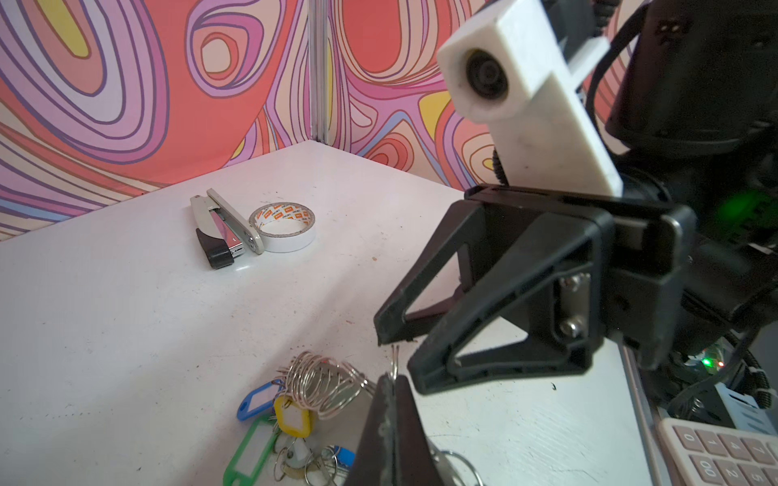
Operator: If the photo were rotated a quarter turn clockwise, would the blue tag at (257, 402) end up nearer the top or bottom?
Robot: top
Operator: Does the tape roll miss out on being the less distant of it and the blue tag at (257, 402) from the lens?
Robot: yes
